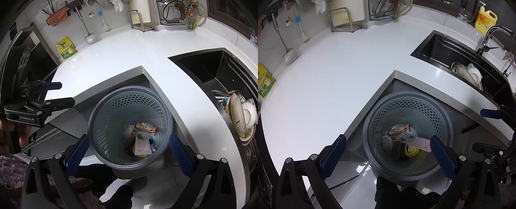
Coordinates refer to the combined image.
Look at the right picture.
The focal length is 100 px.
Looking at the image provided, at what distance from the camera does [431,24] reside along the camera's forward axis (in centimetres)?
51.2

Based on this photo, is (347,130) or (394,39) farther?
(394,39)

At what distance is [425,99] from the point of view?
1.048 ft

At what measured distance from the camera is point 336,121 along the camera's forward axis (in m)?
0.210

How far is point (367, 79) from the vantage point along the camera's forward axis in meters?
0.269

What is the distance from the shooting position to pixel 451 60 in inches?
21.77

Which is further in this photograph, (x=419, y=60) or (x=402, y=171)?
(x=419, y=60)

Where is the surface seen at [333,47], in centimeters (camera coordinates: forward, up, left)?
(38.2, 26.6, 24.8)

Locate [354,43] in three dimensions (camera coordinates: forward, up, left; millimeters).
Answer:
(381, 265, 142)

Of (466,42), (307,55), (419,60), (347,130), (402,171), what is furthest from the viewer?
(466,42)

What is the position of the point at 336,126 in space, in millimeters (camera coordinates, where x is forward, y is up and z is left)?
(205, -47, 109)

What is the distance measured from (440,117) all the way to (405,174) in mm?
208

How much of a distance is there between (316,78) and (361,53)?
18.2cm

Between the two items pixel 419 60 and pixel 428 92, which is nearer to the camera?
pixel 428 92

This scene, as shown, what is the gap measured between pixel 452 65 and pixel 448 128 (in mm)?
435

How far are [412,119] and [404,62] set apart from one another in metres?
0.271

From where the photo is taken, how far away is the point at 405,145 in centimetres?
43.6

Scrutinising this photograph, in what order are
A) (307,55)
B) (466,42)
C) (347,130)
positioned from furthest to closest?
1. (466,42)
2. (307,55)
3. (347,130)

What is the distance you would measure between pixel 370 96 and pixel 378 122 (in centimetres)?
14.8

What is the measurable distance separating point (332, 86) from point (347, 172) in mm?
909

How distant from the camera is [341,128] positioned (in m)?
0.202

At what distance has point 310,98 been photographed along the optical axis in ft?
0.796

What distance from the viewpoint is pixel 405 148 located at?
428 mm
